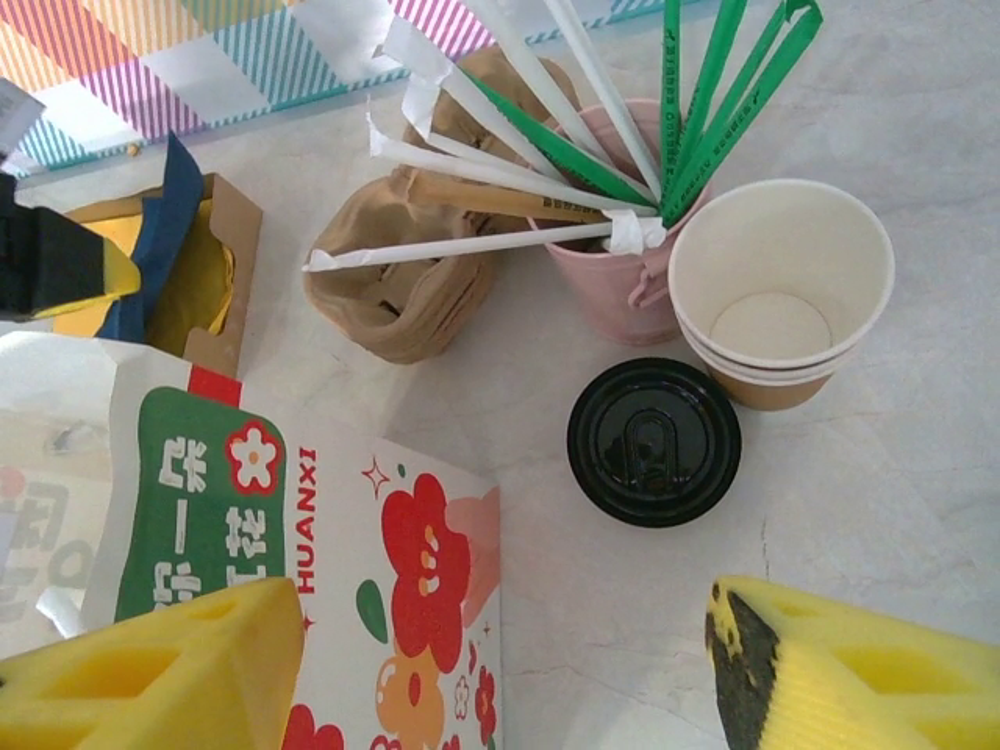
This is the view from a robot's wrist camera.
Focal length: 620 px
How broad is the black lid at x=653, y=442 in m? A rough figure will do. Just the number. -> 0.09
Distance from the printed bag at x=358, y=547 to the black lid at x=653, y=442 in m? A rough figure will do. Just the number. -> 0.18
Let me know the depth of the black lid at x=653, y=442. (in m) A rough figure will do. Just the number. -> 0.34
